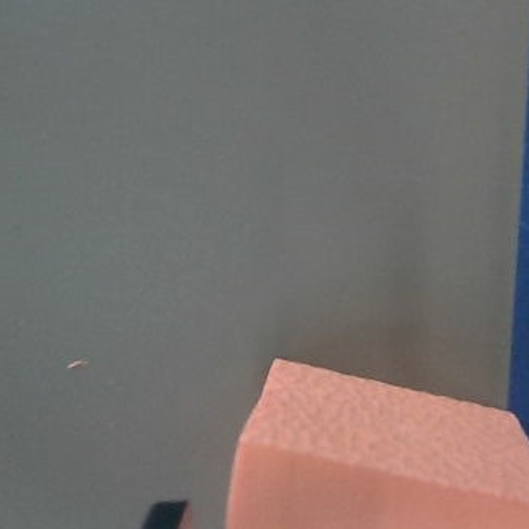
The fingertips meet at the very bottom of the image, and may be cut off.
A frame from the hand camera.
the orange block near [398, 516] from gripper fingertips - 3.6 cm
